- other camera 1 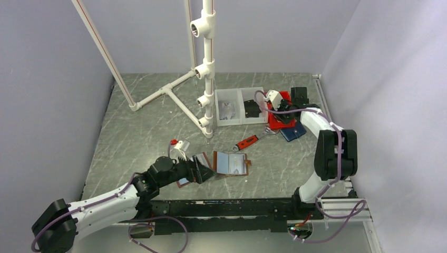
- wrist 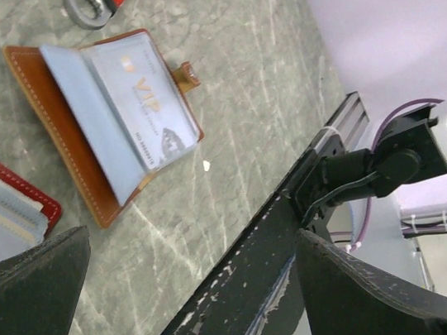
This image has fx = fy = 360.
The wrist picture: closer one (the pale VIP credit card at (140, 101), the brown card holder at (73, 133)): the brown card holder
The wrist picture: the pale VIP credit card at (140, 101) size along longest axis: 9 cm
